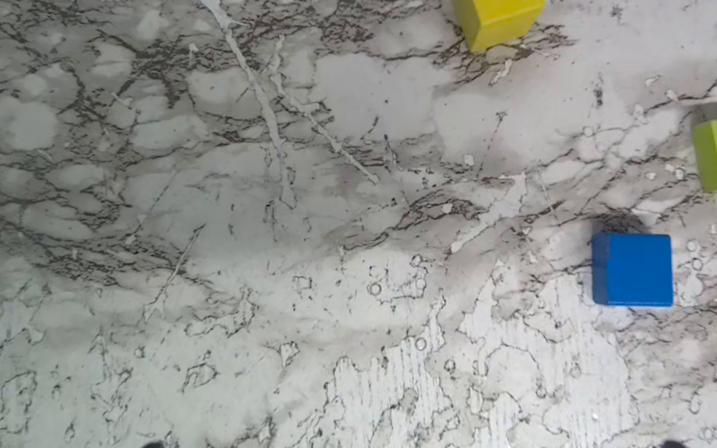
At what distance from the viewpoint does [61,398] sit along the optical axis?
0.231m

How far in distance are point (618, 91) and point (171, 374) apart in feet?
0.785

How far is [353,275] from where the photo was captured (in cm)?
22.6

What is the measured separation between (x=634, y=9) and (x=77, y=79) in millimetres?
268

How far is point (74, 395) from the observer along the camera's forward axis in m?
0.231

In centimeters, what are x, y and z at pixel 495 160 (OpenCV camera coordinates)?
(6.6, -2.8, 22.5)

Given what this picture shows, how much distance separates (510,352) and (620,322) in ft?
0.174

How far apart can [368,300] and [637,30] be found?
0.179m

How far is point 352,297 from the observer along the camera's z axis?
22.6 cm

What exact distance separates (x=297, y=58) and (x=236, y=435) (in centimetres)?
16.1

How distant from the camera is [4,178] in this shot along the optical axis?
0.779 ft

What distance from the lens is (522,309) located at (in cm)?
22.1

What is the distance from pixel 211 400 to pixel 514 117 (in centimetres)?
18.2

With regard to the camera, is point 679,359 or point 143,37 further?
point 143,37

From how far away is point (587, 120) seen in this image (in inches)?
8.80

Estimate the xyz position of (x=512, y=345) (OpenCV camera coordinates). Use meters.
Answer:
(0.071, 0.051, 0.221)

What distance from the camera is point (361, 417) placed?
22.3 cm

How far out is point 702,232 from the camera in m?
0.218

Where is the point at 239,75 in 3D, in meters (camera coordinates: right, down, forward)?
(-0.054, -0.066, 0.234)
